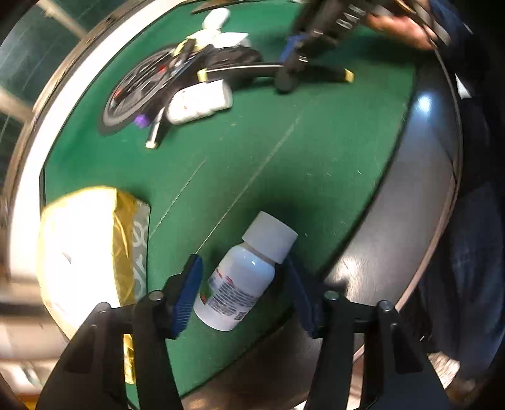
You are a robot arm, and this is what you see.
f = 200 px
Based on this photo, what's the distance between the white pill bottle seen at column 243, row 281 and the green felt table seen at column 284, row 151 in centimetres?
10 centimeters
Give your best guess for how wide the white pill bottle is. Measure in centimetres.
3 centimeters
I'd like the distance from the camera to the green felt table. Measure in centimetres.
15 centimeters
